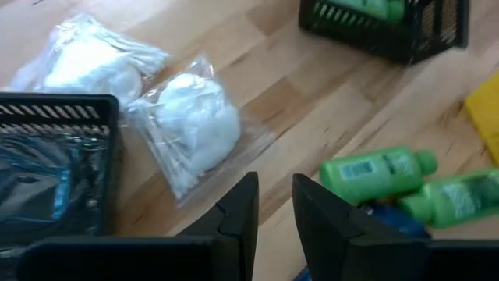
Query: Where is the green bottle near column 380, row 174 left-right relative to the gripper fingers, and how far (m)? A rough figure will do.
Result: 0.09 m to the right.
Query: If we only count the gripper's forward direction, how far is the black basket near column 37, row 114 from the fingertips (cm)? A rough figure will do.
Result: 7 cm.
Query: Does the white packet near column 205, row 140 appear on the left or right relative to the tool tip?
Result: Left.
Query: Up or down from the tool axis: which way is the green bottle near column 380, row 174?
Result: Down.
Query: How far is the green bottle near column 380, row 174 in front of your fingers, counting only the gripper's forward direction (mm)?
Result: 82 mm.
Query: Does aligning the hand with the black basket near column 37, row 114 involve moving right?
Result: No.
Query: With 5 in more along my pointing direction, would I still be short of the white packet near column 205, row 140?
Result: No.
